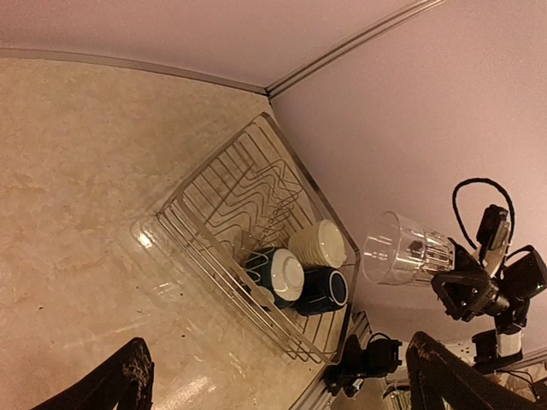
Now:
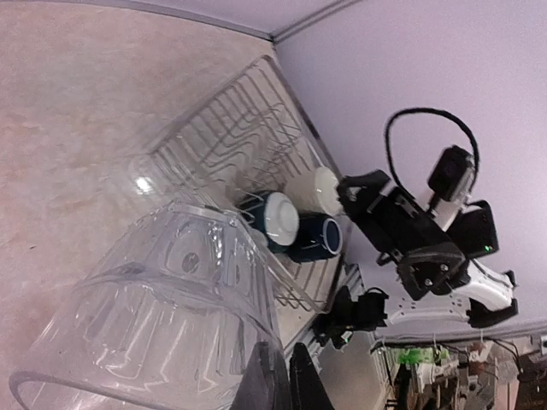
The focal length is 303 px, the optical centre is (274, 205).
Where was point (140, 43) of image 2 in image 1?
[141, 103]
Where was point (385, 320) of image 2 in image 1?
[398, 366]
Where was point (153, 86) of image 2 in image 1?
[155, 147]
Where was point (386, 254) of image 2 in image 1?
moved
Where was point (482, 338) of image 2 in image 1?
[496, 372]
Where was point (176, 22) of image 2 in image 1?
[175, 81]
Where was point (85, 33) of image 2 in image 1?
[87, 93]
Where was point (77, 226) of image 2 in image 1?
[85, 288]
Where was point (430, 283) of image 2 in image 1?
moved
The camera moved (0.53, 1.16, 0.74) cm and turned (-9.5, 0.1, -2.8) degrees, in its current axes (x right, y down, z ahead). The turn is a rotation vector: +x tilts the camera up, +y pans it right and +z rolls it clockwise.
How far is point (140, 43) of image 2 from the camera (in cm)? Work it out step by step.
Match in image 1: (141, 103)
Lens distortion: too large to triangulate
Depth by eye ≈ 43.8 cm
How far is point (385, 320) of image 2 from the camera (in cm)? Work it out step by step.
Match in image 1: (398, 366)
Lens distortion: too large to triangulate
Depth by eye ≈ 61.4 cm
